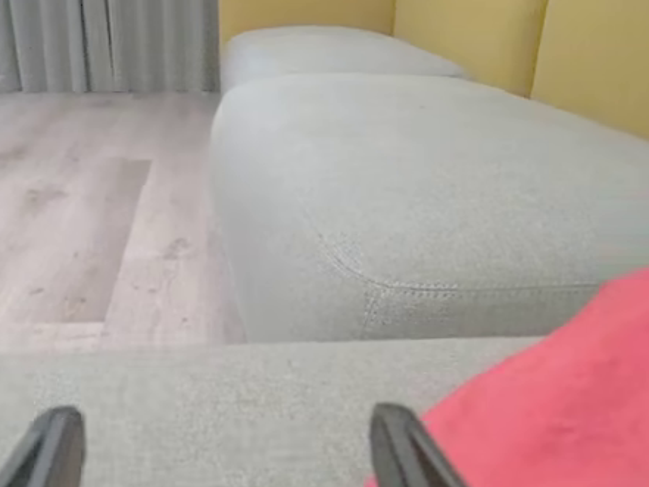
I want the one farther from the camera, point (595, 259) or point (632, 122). point (632, 122)
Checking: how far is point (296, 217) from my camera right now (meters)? 0.75
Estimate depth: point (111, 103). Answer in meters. 3.16
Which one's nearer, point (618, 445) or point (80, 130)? point (618, 445)
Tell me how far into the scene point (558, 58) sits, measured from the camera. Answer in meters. 1.54
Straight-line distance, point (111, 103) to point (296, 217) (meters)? 2.63
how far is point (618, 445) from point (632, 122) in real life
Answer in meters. 1.16
